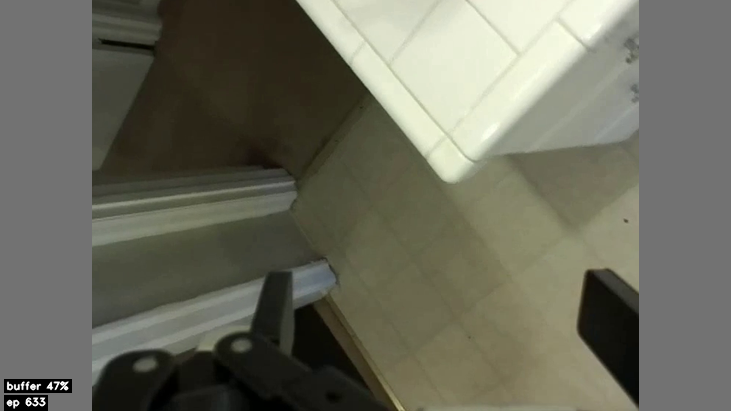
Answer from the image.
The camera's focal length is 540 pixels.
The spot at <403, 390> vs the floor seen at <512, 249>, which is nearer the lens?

It looks like the floor seen at <512, 249> is nearer.

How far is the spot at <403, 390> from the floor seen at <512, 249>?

Roughly 0.70 m in a straight line.

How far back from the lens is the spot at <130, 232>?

Around 1.57 m.

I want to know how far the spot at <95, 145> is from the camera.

I'd say 2.68 m.

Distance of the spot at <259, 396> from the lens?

0.10 m or so.

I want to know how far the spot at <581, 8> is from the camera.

0.52 m, roughly.

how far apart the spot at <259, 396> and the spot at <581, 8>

I'd say 0.53 m.

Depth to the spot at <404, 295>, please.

The depth is 1.88 m.

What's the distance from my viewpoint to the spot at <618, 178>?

It's roughly 1.45 m from the lens.

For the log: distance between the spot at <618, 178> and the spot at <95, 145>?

Just about 2.38 m.

